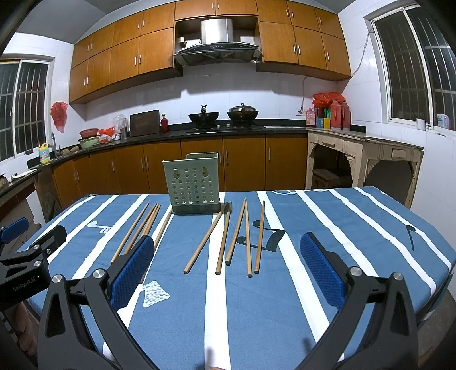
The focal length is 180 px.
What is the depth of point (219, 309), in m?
0.19
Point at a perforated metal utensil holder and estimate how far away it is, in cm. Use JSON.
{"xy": [192, 178], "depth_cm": 41.7}
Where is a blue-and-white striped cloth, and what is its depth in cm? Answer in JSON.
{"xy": [228, 320], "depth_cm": 17.7}
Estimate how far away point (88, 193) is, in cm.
152.9
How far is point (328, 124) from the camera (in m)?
1.76
